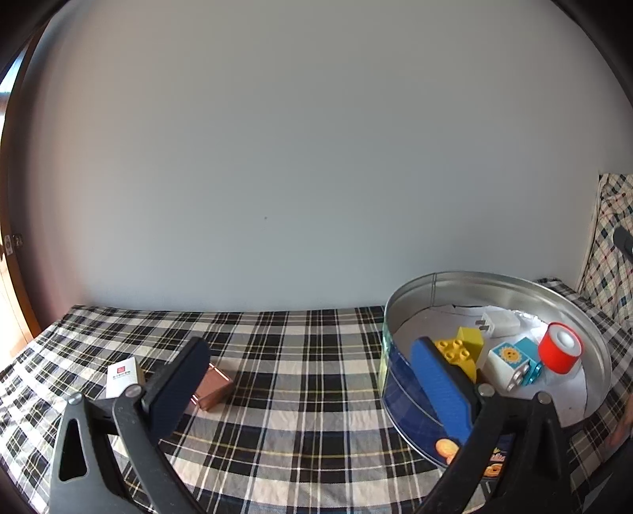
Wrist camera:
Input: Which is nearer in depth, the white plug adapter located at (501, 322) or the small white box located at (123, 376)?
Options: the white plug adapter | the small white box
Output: the small white box
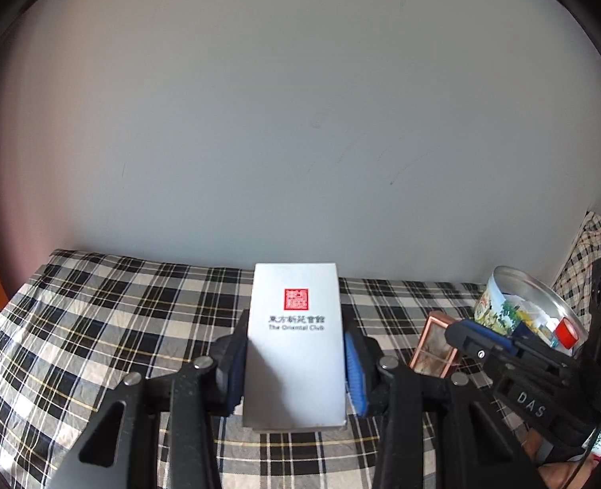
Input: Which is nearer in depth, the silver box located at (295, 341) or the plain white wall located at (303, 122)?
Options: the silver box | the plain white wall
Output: the silver box
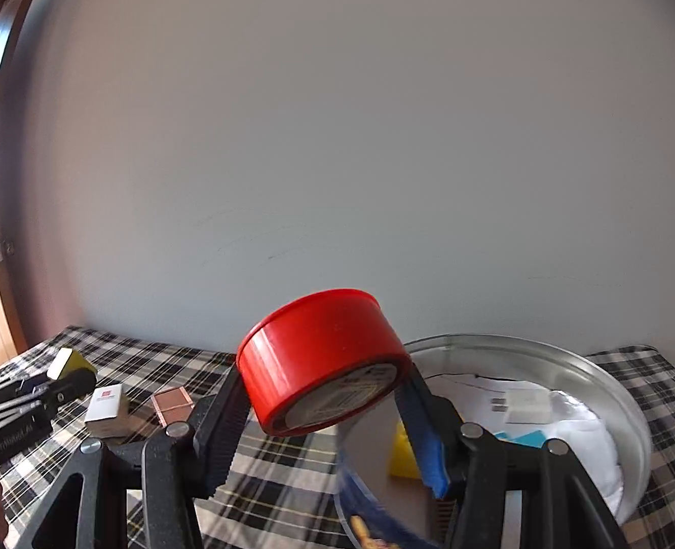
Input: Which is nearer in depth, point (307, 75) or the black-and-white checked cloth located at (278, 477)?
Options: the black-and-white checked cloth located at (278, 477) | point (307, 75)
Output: the black-and-white checked cloth located at (278, 477)
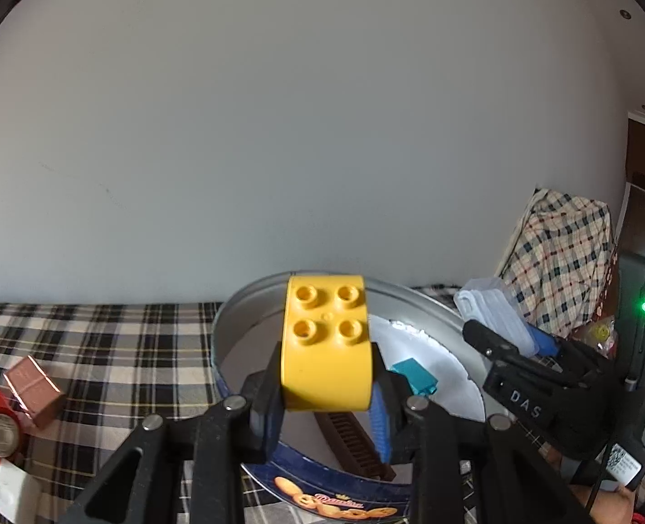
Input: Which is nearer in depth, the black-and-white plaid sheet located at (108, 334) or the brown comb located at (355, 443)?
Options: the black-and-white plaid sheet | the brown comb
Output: the brown comb
